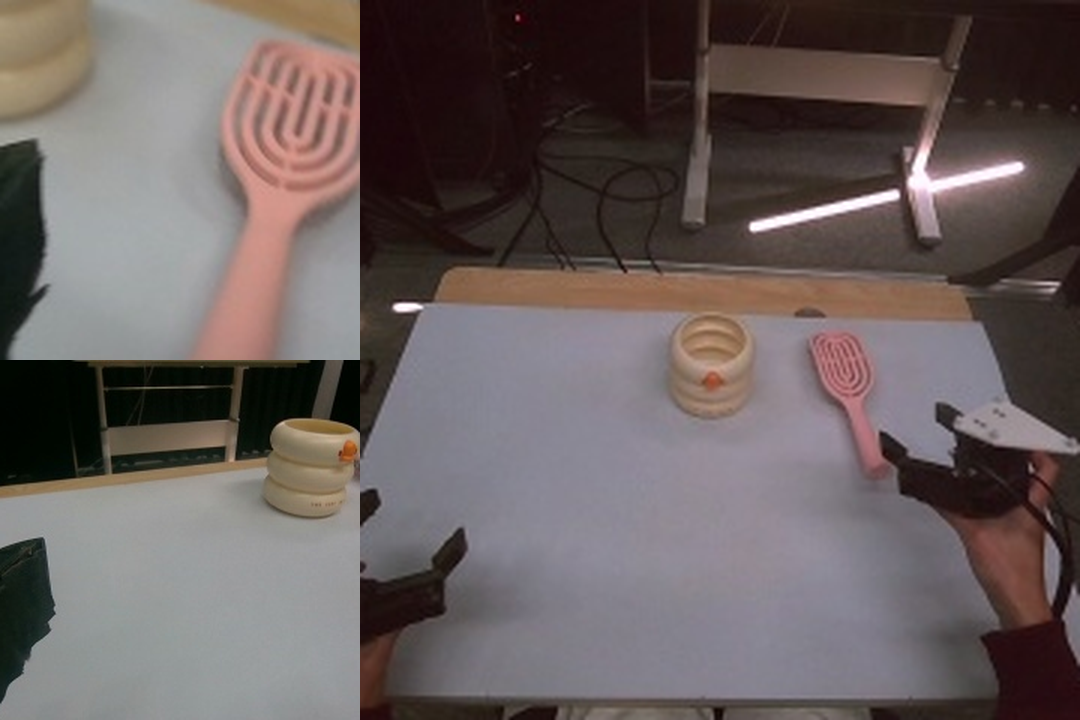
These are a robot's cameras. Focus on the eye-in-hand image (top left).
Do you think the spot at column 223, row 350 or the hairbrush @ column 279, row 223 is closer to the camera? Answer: It looks like the spot at column 223, row 350 is nearer.
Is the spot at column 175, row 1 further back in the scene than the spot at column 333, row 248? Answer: yes
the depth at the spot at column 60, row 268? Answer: Its depth is about 26.3 centimetres.
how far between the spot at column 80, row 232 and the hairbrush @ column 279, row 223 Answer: About 8.9 centimetres, straight-line.
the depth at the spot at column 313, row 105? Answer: It's 29.7 centimetres away.
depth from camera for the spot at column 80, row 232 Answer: Maybe 27.7 centimetres.
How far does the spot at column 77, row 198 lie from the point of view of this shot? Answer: It's roughly 28.9 centimetres from the lens.
